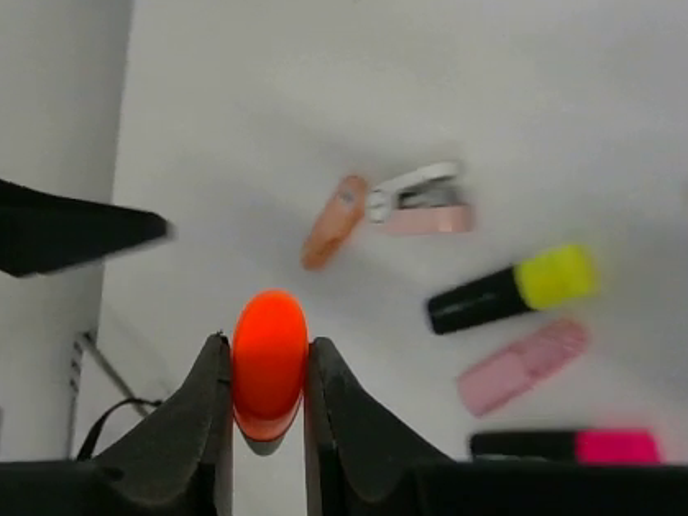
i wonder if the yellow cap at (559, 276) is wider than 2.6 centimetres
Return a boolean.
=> True
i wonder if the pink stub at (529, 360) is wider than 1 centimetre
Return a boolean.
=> True
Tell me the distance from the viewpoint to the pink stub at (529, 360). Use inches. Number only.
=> 13.5
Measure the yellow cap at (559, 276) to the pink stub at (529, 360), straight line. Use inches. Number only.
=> 2.0
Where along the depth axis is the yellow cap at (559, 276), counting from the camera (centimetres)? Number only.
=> 32.1
